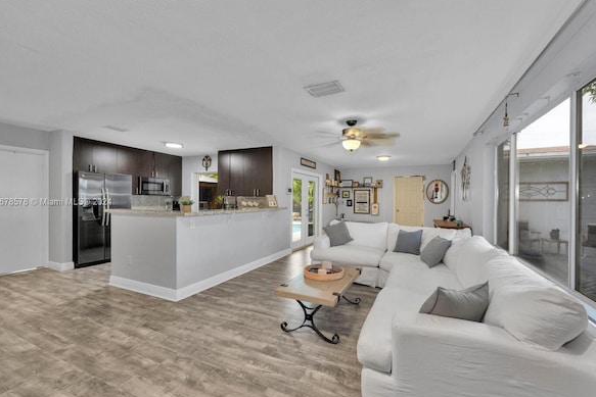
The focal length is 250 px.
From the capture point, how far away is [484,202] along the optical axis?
3445 mm

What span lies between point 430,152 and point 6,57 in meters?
6.70

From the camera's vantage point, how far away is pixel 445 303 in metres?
1.44

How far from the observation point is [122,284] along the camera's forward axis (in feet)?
12.1

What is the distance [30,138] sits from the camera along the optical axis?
176 inches

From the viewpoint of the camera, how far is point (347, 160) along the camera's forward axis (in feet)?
24.1

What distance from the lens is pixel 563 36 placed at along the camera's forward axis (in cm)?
163

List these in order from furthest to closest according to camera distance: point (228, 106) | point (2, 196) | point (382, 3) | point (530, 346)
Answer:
point (2, 196) → point (228, 106) → point (382, 3) → point (530, 346)

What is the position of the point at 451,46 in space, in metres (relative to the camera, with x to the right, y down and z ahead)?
(1.12, -1.10, 1.81)

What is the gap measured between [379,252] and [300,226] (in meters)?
3.04

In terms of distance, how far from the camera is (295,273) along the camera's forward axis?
4.35m

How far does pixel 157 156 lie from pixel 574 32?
719cm

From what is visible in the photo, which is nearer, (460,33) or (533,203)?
(460,33)

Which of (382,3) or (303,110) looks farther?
(303,110)

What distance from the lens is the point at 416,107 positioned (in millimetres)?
3022

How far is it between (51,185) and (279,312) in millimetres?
4813

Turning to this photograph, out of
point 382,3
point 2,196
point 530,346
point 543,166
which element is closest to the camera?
point 530,346

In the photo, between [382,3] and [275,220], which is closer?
[382,3]

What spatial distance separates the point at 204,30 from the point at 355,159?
19.2 ft

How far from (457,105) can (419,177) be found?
5.73m

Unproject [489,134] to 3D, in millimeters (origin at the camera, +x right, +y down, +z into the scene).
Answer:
(2622, -878, 3362)

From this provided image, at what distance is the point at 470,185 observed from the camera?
435 cm

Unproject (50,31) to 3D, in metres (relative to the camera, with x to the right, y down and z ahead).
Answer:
(-1.67, -1.13, 1.82)
